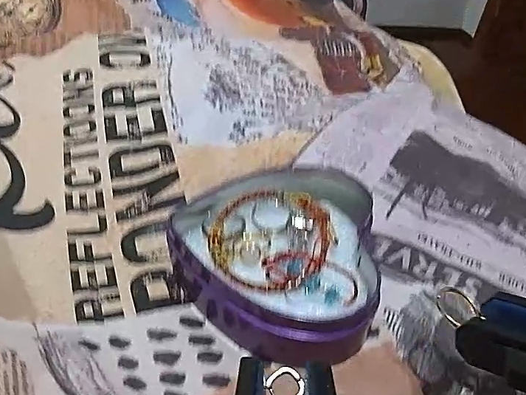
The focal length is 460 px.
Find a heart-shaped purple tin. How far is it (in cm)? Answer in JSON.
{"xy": [317, 320], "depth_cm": 17.2}
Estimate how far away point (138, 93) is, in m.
0.30
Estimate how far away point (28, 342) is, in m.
0.17
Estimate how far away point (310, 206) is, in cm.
22.8
